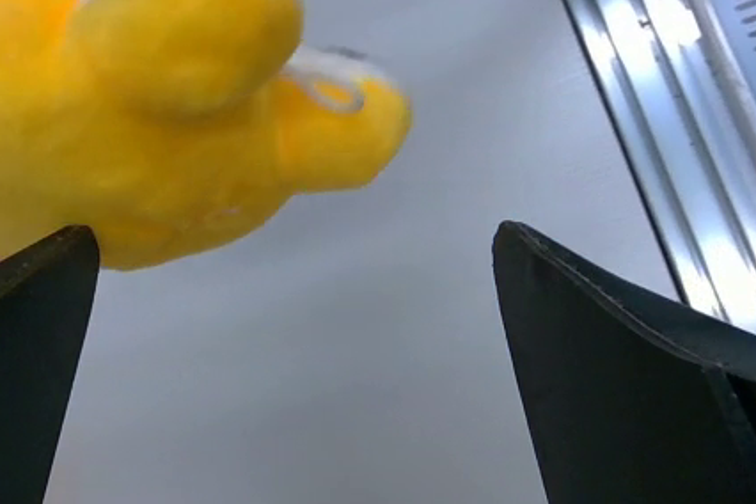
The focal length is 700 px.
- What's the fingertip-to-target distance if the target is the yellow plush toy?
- roughly 6.0 centimetres
